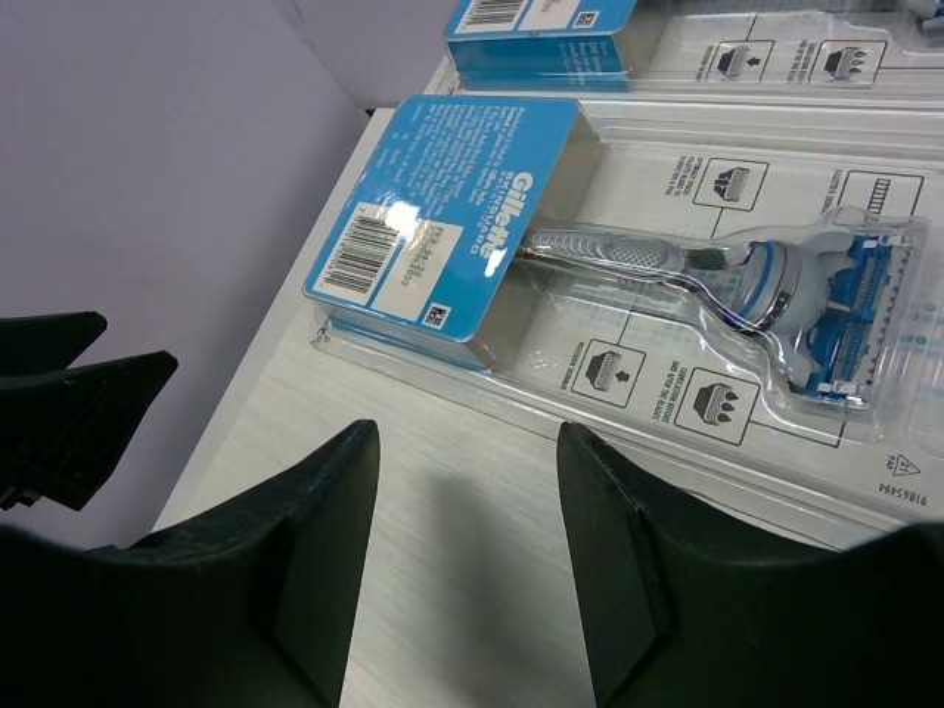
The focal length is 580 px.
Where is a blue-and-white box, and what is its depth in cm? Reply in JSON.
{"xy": [463, 170], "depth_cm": 18.0}
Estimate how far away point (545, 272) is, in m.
0.171
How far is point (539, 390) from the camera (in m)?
0.162
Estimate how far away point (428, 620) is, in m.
0.153
